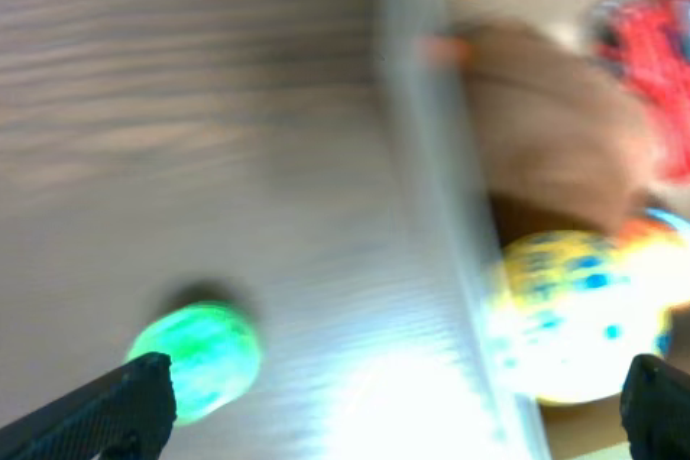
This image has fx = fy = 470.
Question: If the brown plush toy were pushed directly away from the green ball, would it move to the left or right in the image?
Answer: right

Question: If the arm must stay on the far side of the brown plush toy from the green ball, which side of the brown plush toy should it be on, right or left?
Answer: right

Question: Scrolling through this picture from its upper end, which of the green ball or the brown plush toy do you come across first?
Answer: the brown plush toy

